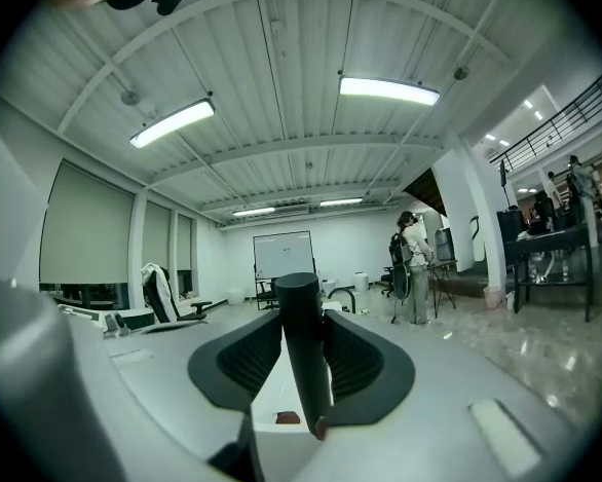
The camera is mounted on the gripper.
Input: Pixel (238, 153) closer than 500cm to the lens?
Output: Yes.
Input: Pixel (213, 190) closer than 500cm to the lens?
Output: Yes.
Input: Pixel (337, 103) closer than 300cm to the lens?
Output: Yes.
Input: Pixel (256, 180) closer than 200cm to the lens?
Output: No.
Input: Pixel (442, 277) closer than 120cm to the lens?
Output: No.
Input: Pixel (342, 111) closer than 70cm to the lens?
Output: No.
